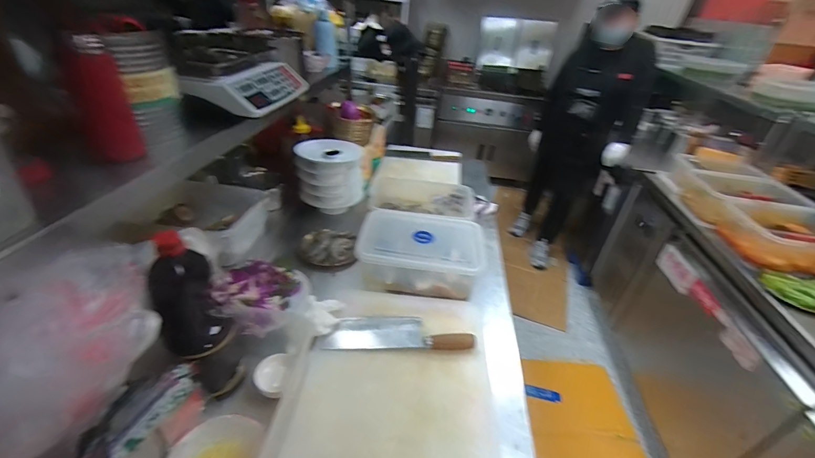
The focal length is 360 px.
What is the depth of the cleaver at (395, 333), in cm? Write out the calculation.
Opposite edges: (319, 337), (474, 337)
True size ≈ 32.2 cm
Size in the image = 474 - 319 = 155 px
Distance = focal length · true size / size in the image = 360 · 32.2 / 155 = 74.8 cm
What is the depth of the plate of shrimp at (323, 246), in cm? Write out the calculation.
Opposite edges: (297, 250), (354, 249)
True size ≈ 15.5 cm
Size in the image = √((354 - 297)² + (250 - 249)²) = 57 px
Distance = focal length · true size / size in the image = 360 · 15.5 / 57 = 97.9 cm
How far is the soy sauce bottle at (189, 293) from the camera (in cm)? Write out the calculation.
Opposite edges: (167, 229), (204, 356)
True size ≈ 19.7 cm
Size in the image = √((204 - 167)² + (356 - 229)²) = 132 px
Distance = focal length · true size / size in the image = 360 · 19.7 / 132 = 53.7 cm
